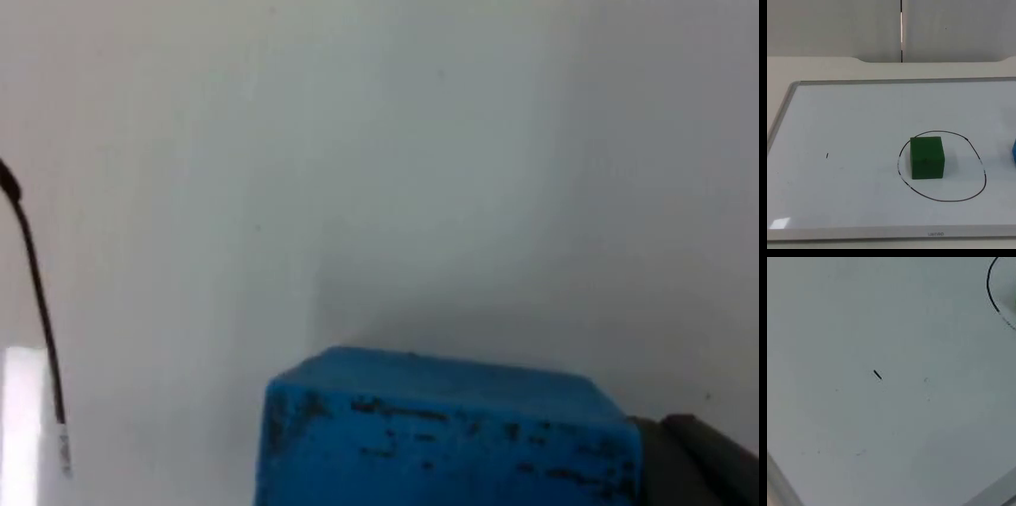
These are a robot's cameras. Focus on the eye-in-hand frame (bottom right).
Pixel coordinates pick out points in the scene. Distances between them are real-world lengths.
| distance the spot at pixel <818, 302> to the spot at pixel <795, 499> | 20.6 cm. |
| more distant: the spot at pixel <998, 266> or the spot at pixel <1015, 484> | The spot at pixel <998, 266>. |
| closer: the spot at pixel <795, 499> or the spot at pixel <821, 305> | The spot at pixel <795, 499>. |
| the spot at pixel <818, 302> z-depth | 57.0 cm. |
| depth at the spot at pixel <844, 378> | 50.7 cm. |
| viewer distance to the spot at pixel <938, 491> | 42.9 cm. |
| the spot at pixel <844, 378> ↔ the spot at pixel <998, 266> distance | 19.5 cm. |
